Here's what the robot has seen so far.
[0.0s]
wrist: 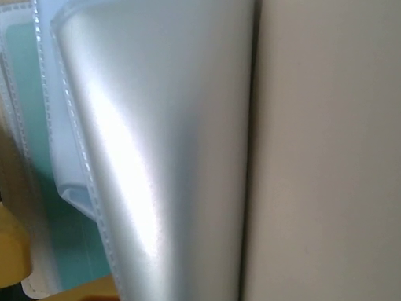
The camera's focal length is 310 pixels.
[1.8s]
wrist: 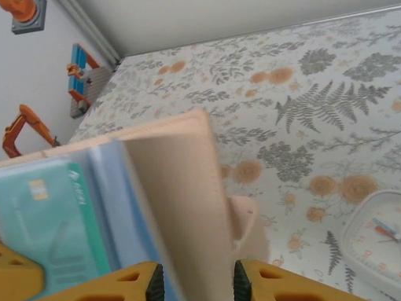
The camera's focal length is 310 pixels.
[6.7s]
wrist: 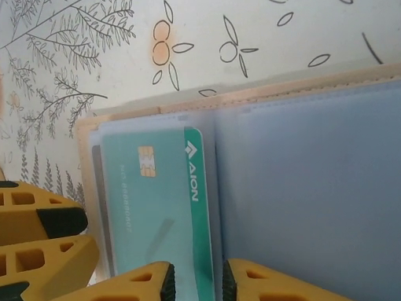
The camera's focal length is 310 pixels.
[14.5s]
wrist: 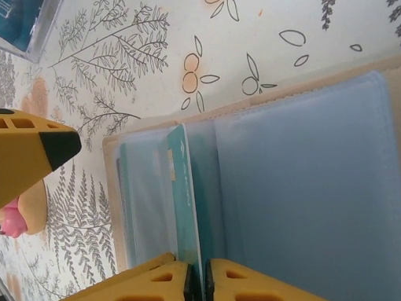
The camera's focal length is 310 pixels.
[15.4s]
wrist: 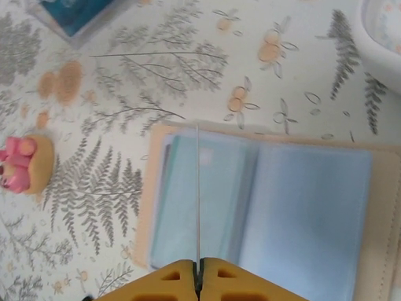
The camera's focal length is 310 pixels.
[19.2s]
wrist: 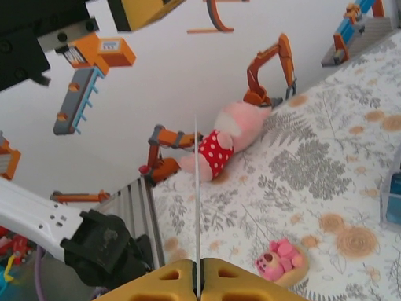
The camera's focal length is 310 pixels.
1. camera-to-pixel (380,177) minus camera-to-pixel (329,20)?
-11.7 in
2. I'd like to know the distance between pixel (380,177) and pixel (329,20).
17.7 in
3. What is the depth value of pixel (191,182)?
25.3 in
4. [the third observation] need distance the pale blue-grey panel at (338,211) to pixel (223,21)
2.6 in
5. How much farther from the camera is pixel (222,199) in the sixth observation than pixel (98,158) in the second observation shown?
15.7 in
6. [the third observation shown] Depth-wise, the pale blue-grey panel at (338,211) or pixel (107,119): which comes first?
the pale blue-grey panel at (338,211)
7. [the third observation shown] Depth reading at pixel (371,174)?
2.9 in
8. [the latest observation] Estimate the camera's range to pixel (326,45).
29.4 in
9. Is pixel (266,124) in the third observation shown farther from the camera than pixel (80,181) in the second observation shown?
no
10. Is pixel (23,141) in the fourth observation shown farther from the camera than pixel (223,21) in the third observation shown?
yes
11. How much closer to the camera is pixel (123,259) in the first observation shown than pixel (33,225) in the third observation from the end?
8.5 in
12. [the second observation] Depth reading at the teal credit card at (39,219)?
6.3 in
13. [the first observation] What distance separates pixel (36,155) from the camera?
3.8 in
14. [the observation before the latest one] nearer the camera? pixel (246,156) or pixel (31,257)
pixel (246,156)
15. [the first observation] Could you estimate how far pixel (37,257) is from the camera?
4.1 in
